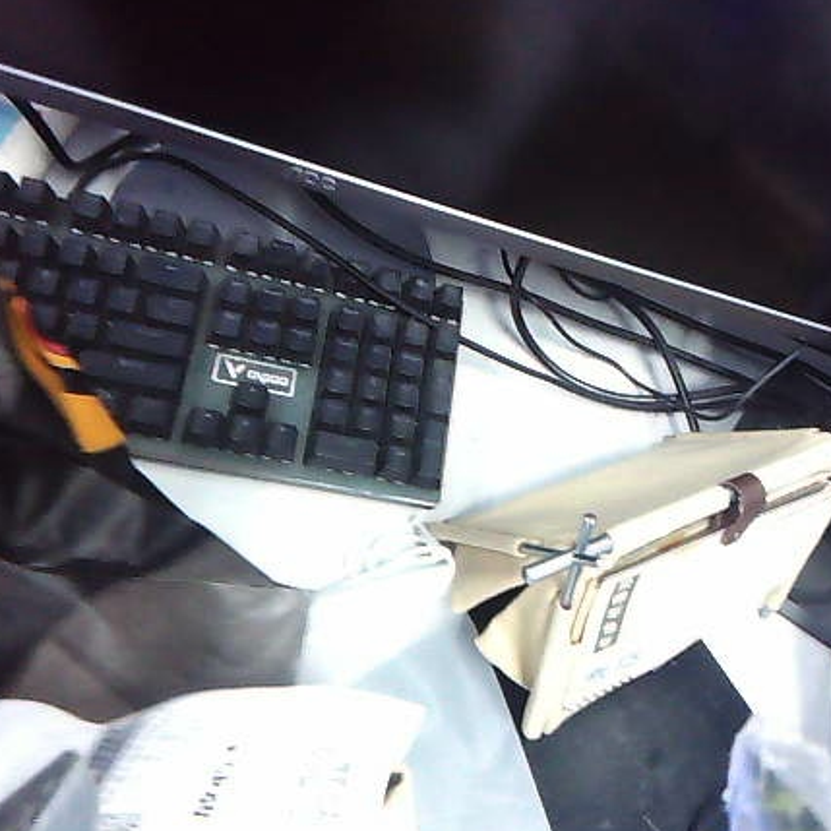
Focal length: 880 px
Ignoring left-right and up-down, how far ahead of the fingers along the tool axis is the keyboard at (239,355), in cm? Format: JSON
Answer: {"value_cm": 36.5}
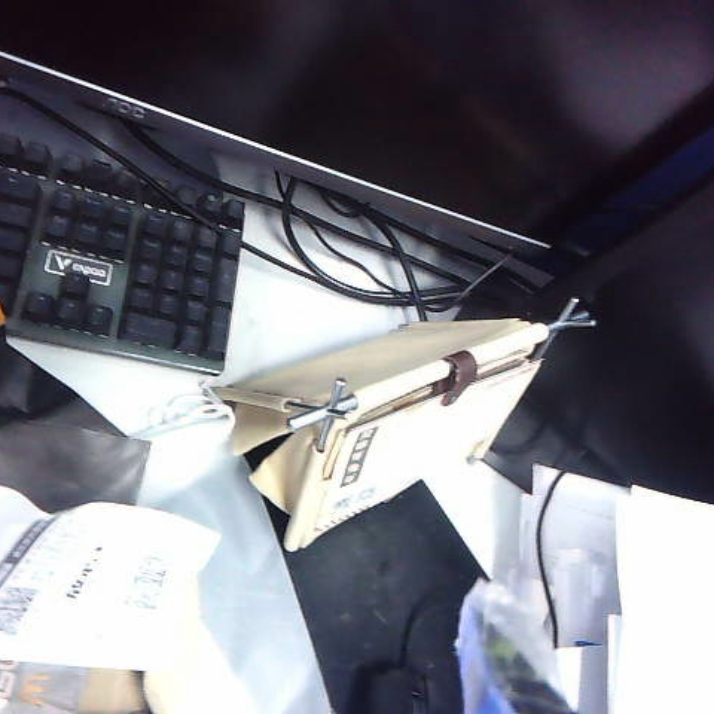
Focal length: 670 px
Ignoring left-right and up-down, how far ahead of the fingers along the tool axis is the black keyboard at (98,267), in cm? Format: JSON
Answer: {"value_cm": 37.0}
